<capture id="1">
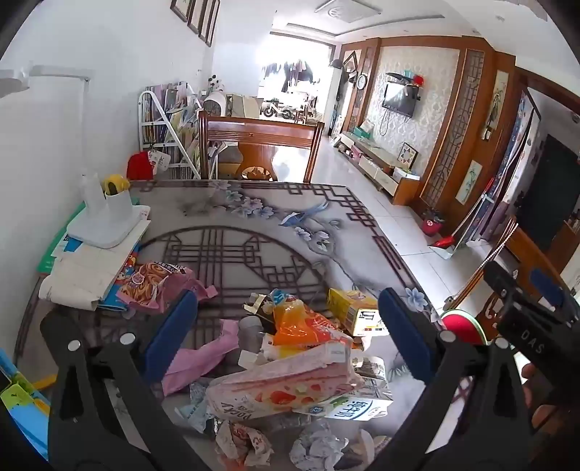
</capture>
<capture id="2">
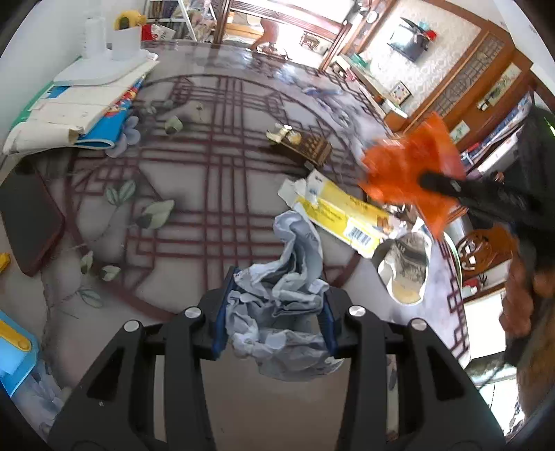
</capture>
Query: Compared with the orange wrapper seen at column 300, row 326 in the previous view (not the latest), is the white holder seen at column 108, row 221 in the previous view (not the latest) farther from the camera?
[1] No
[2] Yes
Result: [2]
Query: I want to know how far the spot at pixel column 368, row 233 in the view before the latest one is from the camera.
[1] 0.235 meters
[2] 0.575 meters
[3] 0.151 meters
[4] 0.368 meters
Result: [2]
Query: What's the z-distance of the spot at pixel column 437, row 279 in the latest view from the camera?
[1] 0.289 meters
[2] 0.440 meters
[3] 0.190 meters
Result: [1]
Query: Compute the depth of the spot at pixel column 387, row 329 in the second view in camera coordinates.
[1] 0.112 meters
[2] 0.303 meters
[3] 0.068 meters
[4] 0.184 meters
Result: [3]
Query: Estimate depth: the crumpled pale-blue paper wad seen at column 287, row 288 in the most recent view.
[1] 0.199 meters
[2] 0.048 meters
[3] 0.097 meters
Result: [3]
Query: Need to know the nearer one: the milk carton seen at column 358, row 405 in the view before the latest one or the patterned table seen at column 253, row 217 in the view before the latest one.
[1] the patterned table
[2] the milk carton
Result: [2]
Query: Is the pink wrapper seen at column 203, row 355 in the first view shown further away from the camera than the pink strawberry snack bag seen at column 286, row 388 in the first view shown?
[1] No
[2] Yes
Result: [2]
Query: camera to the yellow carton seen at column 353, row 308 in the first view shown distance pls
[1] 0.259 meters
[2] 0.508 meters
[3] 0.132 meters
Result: [1]
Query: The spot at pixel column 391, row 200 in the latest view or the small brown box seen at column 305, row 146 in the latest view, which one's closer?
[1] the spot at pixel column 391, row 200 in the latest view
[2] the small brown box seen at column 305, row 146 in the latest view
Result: [1]
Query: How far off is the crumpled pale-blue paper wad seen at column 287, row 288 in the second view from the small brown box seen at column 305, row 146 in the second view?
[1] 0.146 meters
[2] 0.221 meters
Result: [2]
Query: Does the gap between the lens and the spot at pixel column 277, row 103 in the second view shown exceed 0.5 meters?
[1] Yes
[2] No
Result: [2]
